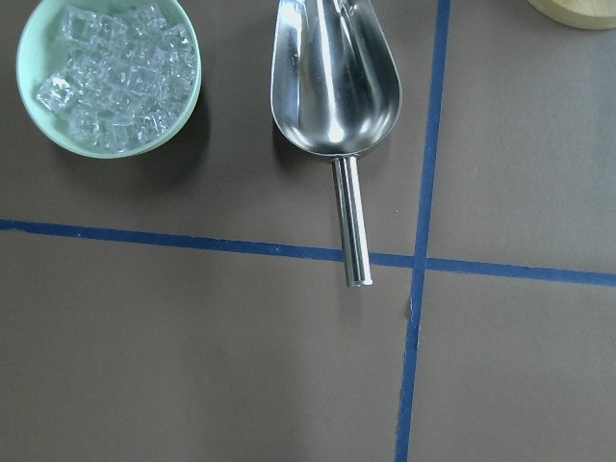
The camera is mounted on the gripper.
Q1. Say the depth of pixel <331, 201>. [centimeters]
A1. 37.2 centimeters or so.

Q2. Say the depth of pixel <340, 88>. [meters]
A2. Estimated at 0.349 meters.

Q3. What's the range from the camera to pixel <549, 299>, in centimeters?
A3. The camera is 36.5 centimeters from pixel <549, 299>.

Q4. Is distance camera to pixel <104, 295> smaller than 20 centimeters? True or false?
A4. false

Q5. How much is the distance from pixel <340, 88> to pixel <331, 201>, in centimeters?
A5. About 9.1 centimeters.

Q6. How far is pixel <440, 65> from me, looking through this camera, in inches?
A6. Pixel <440, 65> sits about 14.5 inches away.

